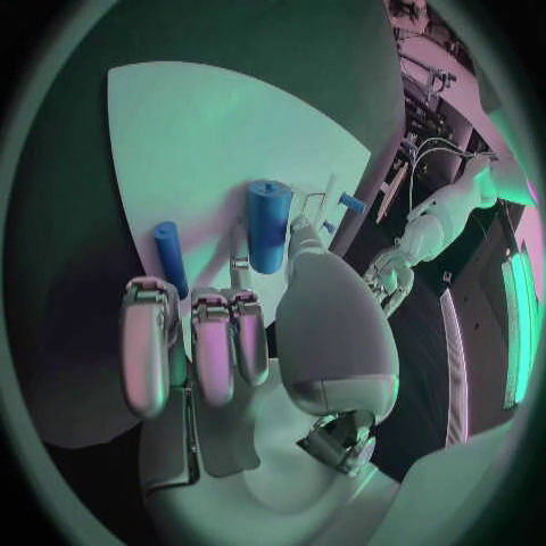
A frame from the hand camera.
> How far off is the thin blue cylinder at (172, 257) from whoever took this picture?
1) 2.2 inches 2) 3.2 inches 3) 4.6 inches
2) 3.2 inches
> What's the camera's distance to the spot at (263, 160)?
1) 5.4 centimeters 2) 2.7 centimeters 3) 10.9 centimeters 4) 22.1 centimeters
3) 10.9 centimeters
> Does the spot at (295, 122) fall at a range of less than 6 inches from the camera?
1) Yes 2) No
1) Yes
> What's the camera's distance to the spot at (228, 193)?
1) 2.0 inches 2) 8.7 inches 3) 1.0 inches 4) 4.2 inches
4) 4.2 inches
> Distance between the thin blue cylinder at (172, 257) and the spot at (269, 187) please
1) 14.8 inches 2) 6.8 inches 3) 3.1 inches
3) 3.1 inches
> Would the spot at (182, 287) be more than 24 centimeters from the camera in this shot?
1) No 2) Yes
1) No
